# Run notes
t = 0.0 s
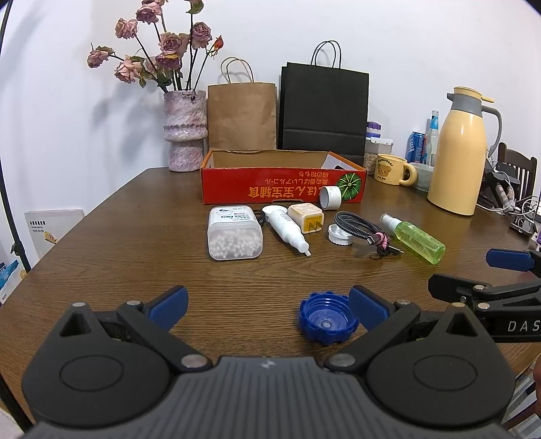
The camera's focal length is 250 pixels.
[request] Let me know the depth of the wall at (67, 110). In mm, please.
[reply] 654 millimetres
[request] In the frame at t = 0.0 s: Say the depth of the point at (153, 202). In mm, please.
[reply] 484 millimetres
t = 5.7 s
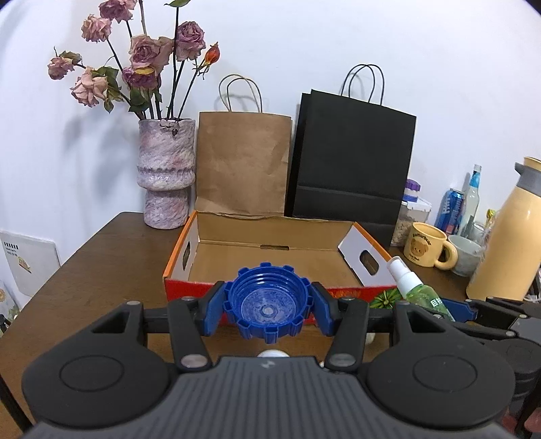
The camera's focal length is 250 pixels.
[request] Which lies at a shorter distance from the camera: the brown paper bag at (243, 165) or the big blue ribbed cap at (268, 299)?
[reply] the big blue ribbed cap
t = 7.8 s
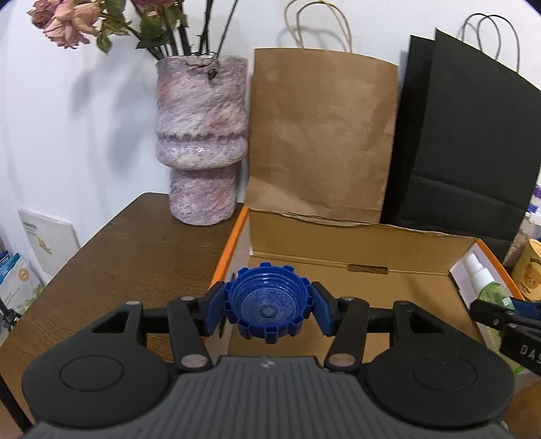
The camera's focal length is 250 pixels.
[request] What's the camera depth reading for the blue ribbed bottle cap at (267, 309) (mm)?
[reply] 142 millimetres
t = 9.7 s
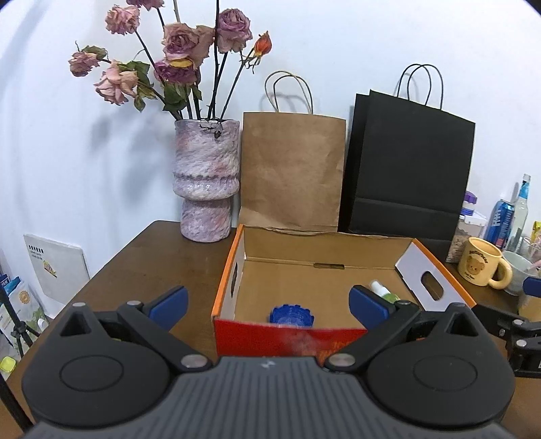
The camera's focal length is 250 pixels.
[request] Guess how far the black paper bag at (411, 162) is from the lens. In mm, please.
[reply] 411 millimetres
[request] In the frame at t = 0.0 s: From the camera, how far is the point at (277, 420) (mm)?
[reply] 39 millimetres
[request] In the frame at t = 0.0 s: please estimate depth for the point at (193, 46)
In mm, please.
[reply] 501 millimetres
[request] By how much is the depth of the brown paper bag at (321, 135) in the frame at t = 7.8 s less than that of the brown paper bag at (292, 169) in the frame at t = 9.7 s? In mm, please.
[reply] 160 millimetres
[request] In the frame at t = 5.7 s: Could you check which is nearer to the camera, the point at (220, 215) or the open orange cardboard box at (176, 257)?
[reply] the open orange cardboard box at (176, 257)
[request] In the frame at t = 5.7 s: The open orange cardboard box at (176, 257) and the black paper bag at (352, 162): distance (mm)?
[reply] 391 millimetres
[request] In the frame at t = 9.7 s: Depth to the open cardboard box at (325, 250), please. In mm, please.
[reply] 444 millimetres
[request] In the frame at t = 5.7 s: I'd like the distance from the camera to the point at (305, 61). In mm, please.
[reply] 508 millimetres
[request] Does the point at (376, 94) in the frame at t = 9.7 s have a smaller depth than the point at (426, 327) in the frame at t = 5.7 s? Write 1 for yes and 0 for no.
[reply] 0
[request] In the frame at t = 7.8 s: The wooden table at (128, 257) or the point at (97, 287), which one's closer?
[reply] the point at (97, 287)
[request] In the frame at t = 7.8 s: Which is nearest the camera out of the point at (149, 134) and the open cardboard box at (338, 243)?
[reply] the open cardboard box at (338, 243)
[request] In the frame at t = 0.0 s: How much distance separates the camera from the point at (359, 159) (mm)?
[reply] 727 millimetres
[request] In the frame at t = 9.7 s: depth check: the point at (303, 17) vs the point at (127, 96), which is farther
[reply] the point at (127, 96)
